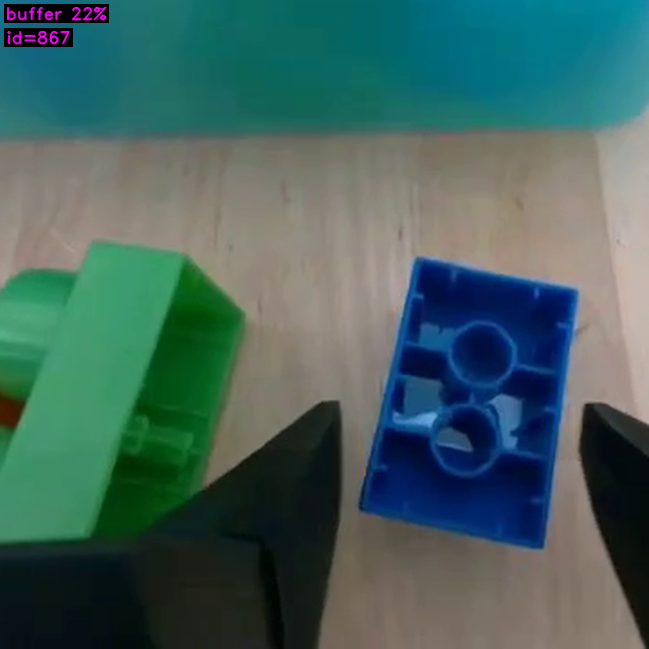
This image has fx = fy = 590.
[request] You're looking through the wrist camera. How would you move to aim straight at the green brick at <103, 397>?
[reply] 60 mm to the left and 13 mm up should do it.
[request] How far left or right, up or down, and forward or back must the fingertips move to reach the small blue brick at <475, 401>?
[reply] 0 mm to the right, 8 mm up and 4 mm back in the hand's frame.
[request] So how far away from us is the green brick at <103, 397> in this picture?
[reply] I'd say 93 mm.
